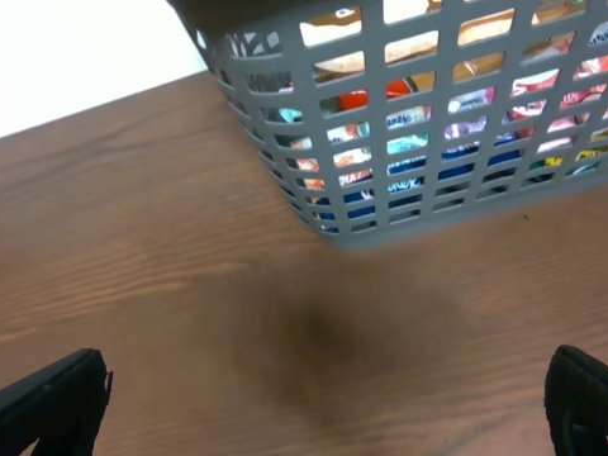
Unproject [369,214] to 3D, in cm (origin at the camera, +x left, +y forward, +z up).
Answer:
(-5.1, 32.5, 1.0)

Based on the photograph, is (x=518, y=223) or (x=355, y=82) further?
(x=518, y=223)

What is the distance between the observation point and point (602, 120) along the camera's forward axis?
0.280 meters

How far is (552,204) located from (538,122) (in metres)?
0.137

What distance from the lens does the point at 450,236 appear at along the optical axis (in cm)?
37.3

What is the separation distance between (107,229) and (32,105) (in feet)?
0.916

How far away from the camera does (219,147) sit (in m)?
0.503

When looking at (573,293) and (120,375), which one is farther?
(120,375)

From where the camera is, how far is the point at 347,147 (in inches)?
9.77

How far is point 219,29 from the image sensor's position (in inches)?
6.97

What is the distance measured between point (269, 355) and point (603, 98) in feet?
0.992

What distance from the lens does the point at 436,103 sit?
23.0cm

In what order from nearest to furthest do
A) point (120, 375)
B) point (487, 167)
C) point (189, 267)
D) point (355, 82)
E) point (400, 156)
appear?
point (355, 82), point (400, 156), point (487, 167), point (120, 375), point (189, 267)

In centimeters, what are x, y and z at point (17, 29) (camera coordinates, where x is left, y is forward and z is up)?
(35.9, 50.8, 24.8)

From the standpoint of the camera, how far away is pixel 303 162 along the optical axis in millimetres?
267

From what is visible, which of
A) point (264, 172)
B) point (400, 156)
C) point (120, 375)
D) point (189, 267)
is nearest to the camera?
point (400, 156)

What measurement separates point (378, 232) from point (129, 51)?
0.440m

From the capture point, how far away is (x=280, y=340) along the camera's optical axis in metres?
0.350

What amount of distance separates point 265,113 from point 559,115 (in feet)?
0.620

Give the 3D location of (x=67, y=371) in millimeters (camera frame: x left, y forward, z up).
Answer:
(48, 83, -29)

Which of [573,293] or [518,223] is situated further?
[518,223]

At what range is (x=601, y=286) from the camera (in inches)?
12.69

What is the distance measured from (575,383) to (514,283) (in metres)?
0.281
